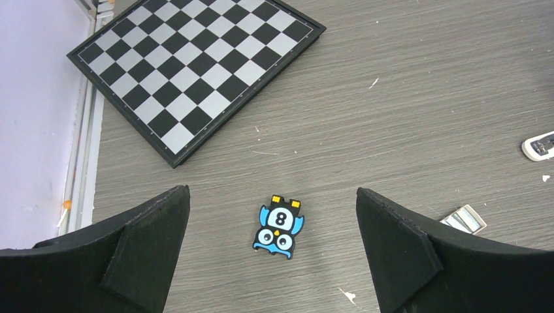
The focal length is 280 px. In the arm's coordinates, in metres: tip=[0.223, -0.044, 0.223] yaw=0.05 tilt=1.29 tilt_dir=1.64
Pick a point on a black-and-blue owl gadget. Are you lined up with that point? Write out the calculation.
Black-and-blue owl gadget: at (279, 227)
Going straight down, the gripper lands at: (291, 241)
Gap right in the image ≈ -0.014 m
Gap up in the image ≈ 0.016 m
Image right, in the arm's axes = (cos(yaw), sin(yaw)) = (cos(0.05), sin(0.05)) = (0.999, 0.050)
Image up, in the arm's axes = (-sin(yaw), cos(yaw)) = (-0.050, 0.999)
Move = gap right × image right + gap up × image up = -0.014 × (0.999, 0.050) + 0.016 × (-0.050, 0.999) = (-0.015, 0.015) m
Target = tip + move = (0.223, -0.044) + (-0.015, 0.015) = (0.208, -0.029) m
Length of the move = √((-0.015)² + 0.015²) = 0.021 m
Lined up (within 0.02 m)? 0.021 ≥ 0.02, so no
